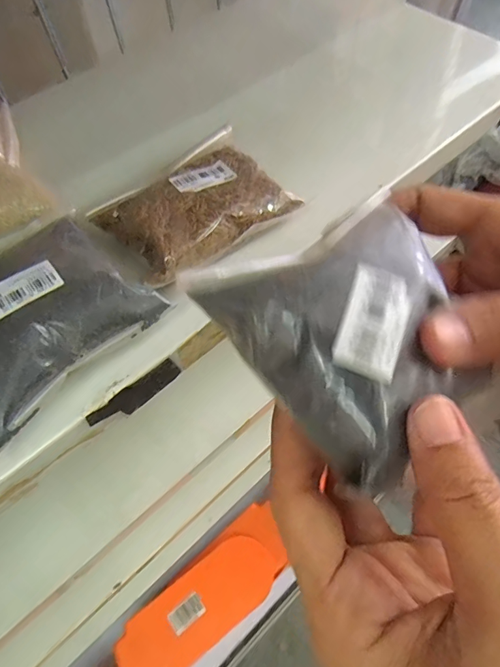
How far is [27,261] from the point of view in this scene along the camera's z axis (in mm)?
182

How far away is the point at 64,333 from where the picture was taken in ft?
0.55

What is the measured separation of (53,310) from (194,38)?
0.31 m

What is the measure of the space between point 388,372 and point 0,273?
6.40 inches

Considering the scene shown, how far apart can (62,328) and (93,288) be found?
0.067 ft

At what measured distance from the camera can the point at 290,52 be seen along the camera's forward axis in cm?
33.7

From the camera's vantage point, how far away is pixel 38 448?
173 mm

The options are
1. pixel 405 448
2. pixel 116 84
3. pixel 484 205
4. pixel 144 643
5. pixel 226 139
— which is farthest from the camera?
pixel 144 643

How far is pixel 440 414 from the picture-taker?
115mm

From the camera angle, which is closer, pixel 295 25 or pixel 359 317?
pixel 359 317

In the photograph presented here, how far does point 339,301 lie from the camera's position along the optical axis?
0.12 m

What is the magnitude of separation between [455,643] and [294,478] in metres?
0.06

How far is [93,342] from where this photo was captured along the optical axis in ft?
0.57

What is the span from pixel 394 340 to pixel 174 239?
11.9cm

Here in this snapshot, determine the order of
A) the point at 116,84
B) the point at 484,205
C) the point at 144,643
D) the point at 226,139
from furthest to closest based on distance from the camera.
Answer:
the point at 144,643
the point at 116,84
the point at 226,139
the point at 484,205

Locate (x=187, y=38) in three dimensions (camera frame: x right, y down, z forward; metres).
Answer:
(-0.053, -0.250, 0.355)

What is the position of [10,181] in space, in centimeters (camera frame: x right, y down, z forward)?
(-12.9, -8.2, 22.5)

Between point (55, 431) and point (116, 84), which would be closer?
point (55, 431)

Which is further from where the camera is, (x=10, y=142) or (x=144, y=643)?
(x=144, y=643)

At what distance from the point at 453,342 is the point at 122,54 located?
13.85 inches

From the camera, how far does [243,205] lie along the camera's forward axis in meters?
0.21

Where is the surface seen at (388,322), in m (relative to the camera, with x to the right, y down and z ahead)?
(0.041, -0.003, 0.124)

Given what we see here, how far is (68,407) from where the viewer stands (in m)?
0.18
